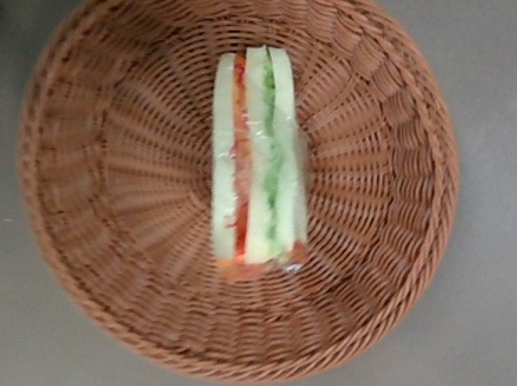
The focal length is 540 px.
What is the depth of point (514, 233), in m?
0.403
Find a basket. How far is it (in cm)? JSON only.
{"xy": [124, 53], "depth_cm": 36.6}
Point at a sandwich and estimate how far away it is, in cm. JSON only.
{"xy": [258, 168], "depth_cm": 30.1}
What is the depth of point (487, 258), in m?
0.410
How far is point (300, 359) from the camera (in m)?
0.381
